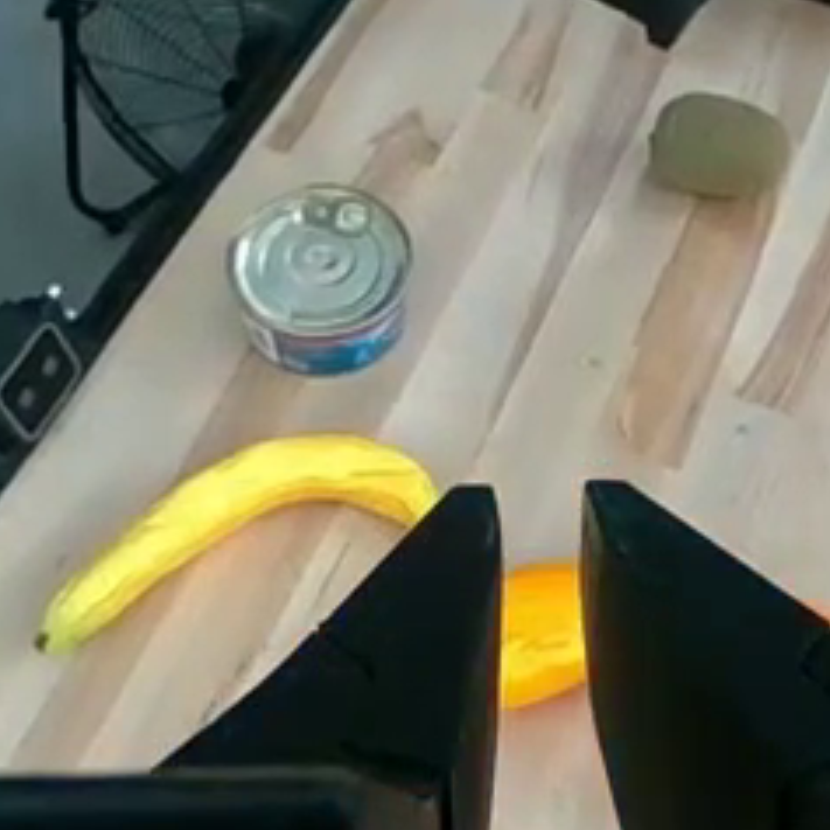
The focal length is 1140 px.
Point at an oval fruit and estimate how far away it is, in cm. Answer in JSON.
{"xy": [719, 148], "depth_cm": 59.6}
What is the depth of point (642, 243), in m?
0.586
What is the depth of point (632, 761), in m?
0.089
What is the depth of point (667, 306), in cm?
56.6
